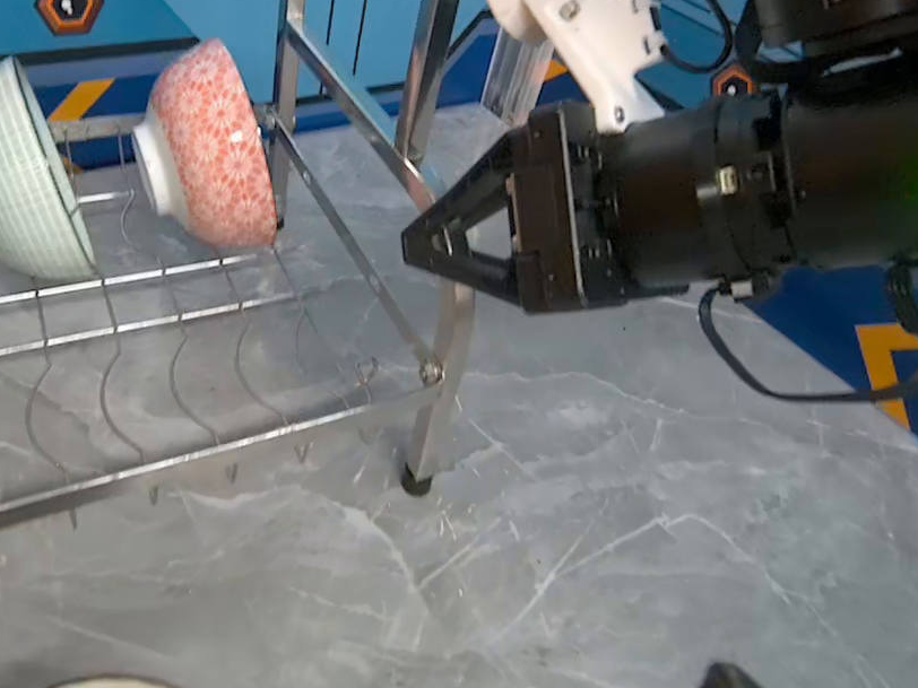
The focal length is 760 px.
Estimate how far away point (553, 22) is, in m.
0.289
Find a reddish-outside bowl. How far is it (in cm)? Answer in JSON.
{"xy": [202, 104], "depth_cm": 39.4}
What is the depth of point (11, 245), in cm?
37.1
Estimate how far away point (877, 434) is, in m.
0.506
